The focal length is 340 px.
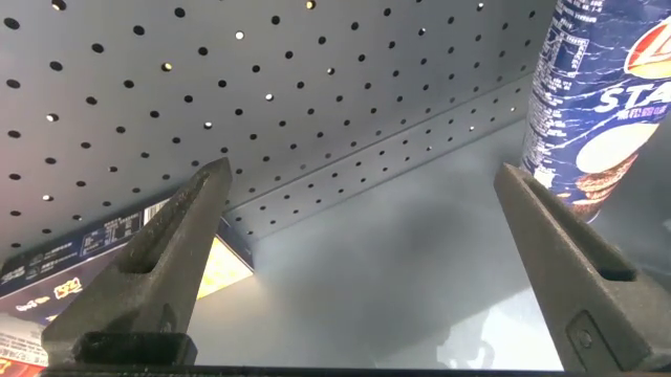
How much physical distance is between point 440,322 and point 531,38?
249 mm

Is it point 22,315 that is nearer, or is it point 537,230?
point 537,230

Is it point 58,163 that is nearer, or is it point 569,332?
point 569,332

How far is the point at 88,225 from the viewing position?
0.266 meters

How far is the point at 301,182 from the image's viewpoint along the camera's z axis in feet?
1.047

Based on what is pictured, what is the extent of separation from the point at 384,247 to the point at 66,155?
0.813 feet

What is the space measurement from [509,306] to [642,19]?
0.194 meters

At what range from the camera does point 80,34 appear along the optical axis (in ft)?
0.602

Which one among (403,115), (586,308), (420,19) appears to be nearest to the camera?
(586,308)

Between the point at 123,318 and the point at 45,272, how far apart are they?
0.794 ft

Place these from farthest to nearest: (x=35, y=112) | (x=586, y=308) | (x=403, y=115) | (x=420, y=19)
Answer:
(x=403, y=115), (x=420, y=19), (x=35, y=112), (x=586, y=308)

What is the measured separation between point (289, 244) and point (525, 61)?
0.275 metres

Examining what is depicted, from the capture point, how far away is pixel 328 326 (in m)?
0.280

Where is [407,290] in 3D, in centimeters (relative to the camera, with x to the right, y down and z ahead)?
(5.6, 8.0, 28.4)

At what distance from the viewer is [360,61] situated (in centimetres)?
25.6

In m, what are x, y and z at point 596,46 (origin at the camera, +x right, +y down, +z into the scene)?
(0.130, -0.074, 0.174)

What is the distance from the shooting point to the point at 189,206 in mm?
96

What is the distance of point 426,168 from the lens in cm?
35.7

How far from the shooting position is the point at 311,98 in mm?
265

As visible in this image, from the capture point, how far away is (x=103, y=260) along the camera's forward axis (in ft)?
0.800

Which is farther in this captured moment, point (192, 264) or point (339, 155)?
point (339, 155)

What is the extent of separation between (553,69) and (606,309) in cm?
17.1

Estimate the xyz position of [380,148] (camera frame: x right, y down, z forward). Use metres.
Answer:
(0.038, -0.042, 0.322)
